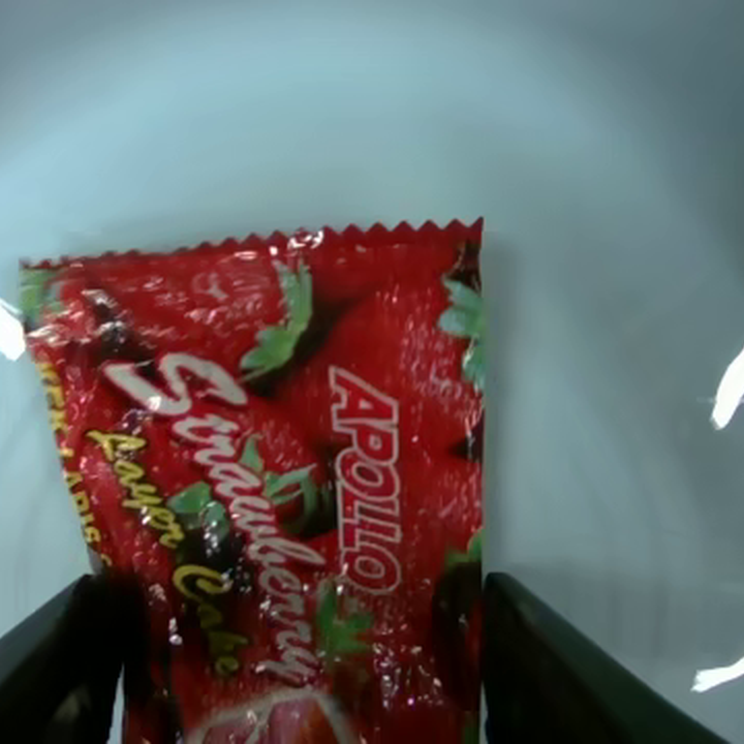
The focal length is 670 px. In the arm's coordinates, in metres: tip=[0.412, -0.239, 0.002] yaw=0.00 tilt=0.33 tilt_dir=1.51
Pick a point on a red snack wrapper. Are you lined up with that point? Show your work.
Red snack wrapper: pixel (261, 362)
Going straight down, the gripper lands at: (294, 611)
Offset right in the image ≈ -0.004 m
Offset up in the image ≈ 0.036 m
Image right, in the arm's axes = (cos(yaw), sin(yaw)) = (cos(0.00), sin(0.00)) = (1.000, 0.000)
Image up, in the arm's axes = (-sin(yaw), cos(yaw)) = (0.000, 1.000)
Move = offset right × image right + offset up × image up = -0.004 × (1.000, 0.000) + 0.036 × (0.000, 1.000) = (-0.004, 0.036) m
New position = tip + move = (0.412, -0.239) + (-0.004, 0.036) = (0.408, -0.203) m
Length of the move = √((-0.004)² + 0.036²) = 0.036 m
Lined up (within 0.02 m)? 0.036 ≥ 0.02, so no
